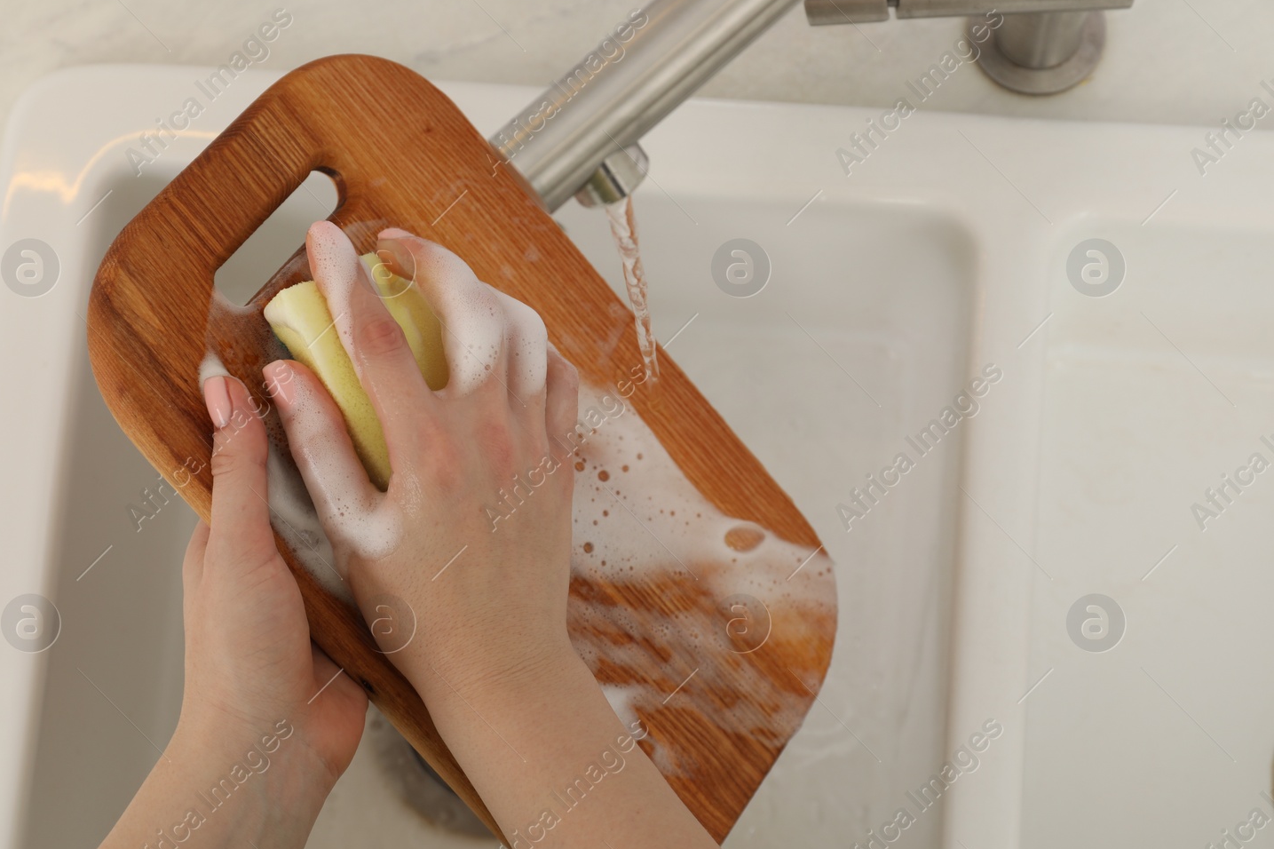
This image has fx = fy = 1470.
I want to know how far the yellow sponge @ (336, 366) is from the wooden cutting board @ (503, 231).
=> Approximately 0.090 m.
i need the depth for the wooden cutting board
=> Approximately 0.571 m.
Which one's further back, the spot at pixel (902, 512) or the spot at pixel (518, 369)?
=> The spot at pixel (902, 512).
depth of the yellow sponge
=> Approximately 0.528 m.
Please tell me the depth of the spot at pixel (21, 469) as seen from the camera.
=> Approximately 0.605 m.
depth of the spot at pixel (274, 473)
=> Approximately 0.536 m.
